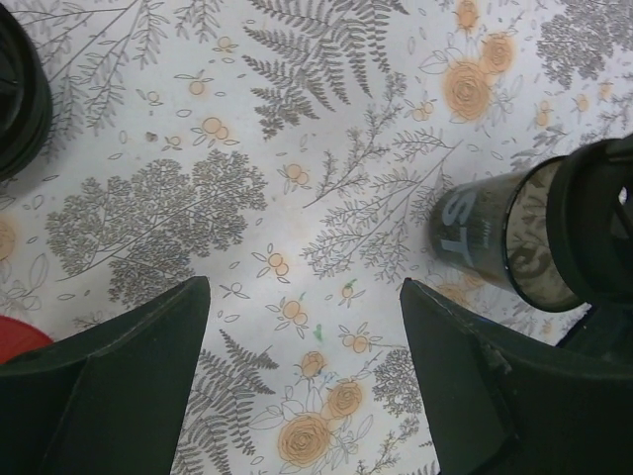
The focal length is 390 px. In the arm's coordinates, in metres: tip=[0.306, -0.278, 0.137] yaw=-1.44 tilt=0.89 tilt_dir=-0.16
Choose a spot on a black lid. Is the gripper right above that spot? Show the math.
Black lid: at (589, 218)
Where the gripper would land: (249, 261)
Error right in the image ≈ 0.137 m
Error up in the image ≈ 0.028 m
Image right, in the arm's axes = (cos(yaw), sin(yaw)) = (cos(-1.44), sin(-1.44)) = (0.130, -0.991)
Image up, in the arm's axes = (-sin(yaw), cos(yaw)) = (0.991, 0.130)
Move = error right · image right + error up · image up = 0.137 · (0.130, -0.991) + 0.028 · (0.991, 0.130) = (0.046, -0.132) m
New position = tip + move = (0.306, -0.278) + (0.046, -0.132) = (0.352, -0.410) m
Length of the move = √(0.046² + (-0.132)²) = 0.140 m
Lined up (within 0.02 m)? 0.140 ≥ 0.02, so no
